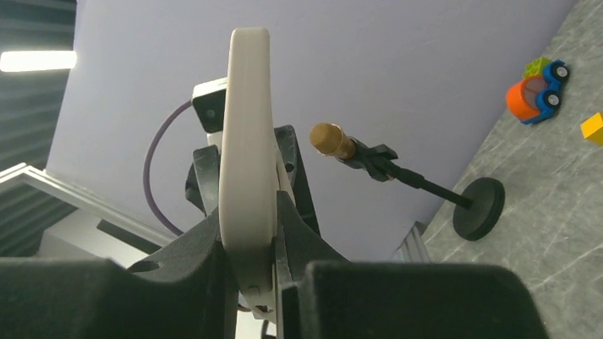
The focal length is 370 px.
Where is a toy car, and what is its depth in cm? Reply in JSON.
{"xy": [534, 96], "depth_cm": 53.6}
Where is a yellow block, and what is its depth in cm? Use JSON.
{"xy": [601, 128], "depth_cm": 40.6}
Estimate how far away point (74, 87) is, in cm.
85.6
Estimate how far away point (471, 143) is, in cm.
73.0
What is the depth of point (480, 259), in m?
0.546
